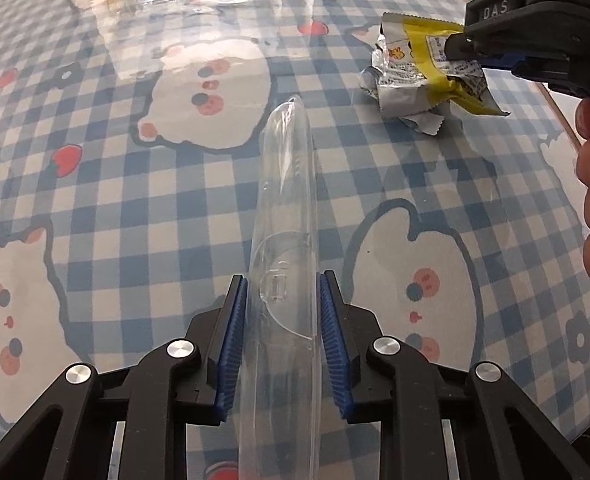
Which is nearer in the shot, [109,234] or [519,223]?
[109,234]

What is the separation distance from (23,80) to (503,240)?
357 millimetres

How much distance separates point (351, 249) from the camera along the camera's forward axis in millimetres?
154

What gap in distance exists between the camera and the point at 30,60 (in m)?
0.192

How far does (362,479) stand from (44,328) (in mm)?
158

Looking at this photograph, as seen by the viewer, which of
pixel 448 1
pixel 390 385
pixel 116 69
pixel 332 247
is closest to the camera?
pixel 390 385

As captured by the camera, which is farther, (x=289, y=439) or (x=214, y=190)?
(x=214, y=190)

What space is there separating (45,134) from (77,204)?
0.067 meters

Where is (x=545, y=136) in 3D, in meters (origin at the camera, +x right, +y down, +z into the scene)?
(0.194, -0.073, 0.198)

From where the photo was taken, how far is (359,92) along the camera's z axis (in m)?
0.193

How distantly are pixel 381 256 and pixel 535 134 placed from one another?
0.552 ft

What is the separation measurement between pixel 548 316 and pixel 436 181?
0.103 metres

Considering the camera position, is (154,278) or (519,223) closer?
(154,278)

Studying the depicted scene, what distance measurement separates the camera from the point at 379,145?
0.178 metres

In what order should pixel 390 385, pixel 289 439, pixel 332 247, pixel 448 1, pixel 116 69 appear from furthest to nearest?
pixel 448 1 → pixel 116 69 → pixel 332 247 → pixel 289 439 → pixel 390 385

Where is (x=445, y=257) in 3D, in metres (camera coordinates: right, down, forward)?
(0.074, 0.010, 0.156)

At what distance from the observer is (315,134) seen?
0.580 feet

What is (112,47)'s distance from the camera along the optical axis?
7.79 inches

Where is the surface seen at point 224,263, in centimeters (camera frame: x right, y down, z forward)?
(-3.1, 1.1, 14.7)

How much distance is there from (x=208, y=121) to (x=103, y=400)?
0.504 ft

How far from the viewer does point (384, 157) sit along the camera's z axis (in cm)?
17.5

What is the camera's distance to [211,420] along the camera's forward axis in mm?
64

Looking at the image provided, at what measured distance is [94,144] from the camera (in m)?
0.165
